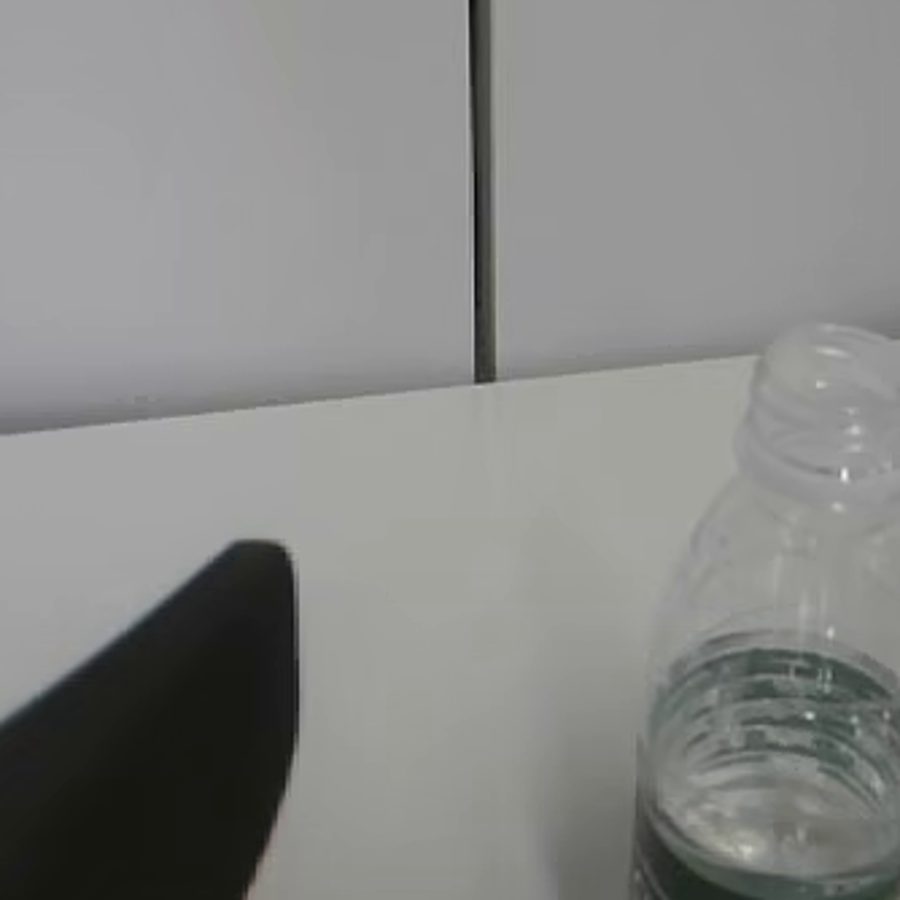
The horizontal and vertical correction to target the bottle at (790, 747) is 2.3 centimeters right and 9.0 centimeters down.
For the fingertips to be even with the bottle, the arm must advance 8.5 centimeters.
